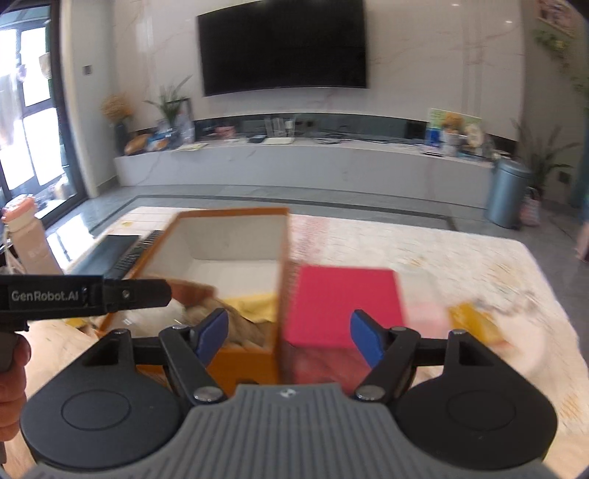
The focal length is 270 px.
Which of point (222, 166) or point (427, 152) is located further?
point (222, 166)

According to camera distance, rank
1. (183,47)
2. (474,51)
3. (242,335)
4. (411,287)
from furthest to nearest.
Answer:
(183,47)
(474,51)
(411,287)
(242,335)

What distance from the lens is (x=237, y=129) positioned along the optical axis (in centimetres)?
199.7

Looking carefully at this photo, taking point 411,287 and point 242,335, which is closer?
point 242,335

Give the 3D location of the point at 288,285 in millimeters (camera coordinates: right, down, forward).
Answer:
(-3, 46, 354)

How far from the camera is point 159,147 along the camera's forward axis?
2.019m

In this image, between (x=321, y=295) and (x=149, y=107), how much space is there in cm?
256.5

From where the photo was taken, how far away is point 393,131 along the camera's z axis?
1691mm

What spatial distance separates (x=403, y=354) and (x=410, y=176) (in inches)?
68.95

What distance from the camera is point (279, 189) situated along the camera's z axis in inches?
73.09

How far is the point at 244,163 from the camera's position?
6.132 feet

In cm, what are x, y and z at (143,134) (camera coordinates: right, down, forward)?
(-133.0, -103.6, 209.0)

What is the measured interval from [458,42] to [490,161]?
84.2 cm

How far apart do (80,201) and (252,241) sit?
2.653 meters

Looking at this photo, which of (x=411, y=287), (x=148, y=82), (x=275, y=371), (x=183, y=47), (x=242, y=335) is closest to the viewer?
(x=275, y=371)

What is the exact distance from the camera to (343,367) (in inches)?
10.73

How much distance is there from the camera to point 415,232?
598mm

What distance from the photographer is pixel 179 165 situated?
2.027m

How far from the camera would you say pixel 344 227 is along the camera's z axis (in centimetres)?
62.7

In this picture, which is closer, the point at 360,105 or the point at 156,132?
the point at 360,105

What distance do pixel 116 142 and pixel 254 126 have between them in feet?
4.638

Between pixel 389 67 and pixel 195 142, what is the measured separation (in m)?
1.606

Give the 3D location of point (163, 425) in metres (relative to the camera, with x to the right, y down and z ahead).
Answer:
(-0.025, 0.035, 0.042)
